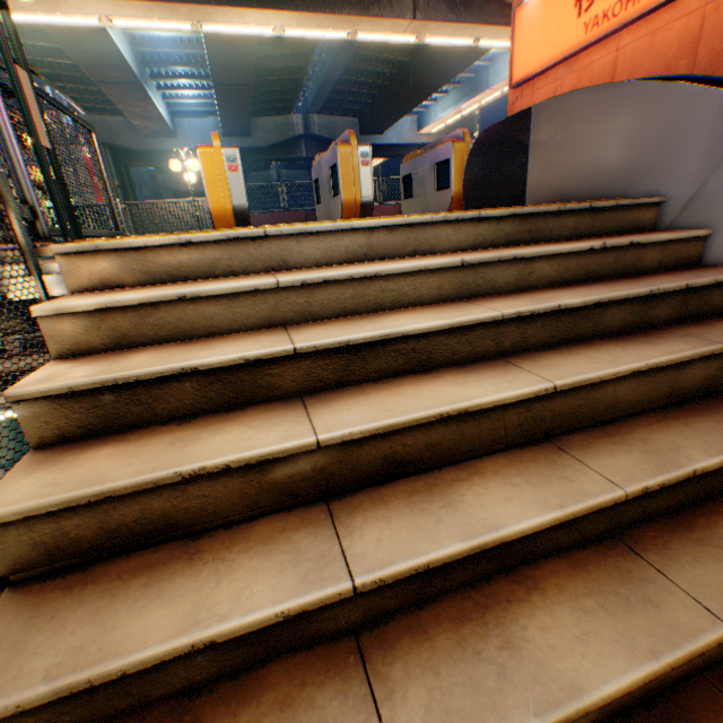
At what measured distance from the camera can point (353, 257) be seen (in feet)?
7.26

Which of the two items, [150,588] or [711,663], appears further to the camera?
[711,663]

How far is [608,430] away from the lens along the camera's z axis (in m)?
1.66

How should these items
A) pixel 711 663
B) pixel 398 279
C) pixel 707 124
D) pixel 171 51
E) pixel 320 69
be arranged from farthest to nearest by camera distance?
pixel 320 69 > pixel 171 51 > pixel 707 124 > pixel 398 279 > pixel 711 663

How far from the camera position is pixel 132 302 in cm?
161

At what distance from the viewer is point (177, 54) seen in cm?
1808

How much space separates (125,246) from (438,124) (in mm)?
35102

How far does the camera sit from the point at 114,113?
25.9 m

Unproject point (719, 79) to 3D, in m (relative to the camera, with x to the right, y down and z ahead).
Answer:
(2.54, -2.00, 2.56)

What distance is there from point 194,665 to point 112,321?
1.37m

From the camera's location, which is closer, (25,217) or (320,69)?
(25,217)

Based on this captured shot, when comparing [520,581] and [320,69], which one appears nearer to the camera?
[520,581]

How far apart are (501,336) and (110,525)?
70.3 inches

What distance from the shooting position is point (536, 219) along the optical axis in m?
2.51

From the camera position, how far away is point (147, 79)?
1950 centimetres

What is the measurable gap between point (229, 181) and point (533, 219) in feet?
12.4

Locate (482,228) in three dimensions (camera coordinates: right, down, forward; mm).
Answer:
(810, -885, 2410)

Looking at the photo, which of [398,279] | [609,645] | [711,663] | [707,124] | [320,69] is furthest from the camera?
[320,69]

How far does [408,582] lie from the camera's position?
1.13 meters

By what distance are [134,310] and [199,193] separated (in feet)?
198

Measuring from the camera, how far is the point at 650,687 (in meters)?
1.07

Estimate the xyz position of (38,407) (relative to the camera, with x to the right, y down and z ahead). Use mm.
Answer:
(-1180, 167, 1322)

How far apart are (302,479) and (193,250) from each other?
139 centimetres
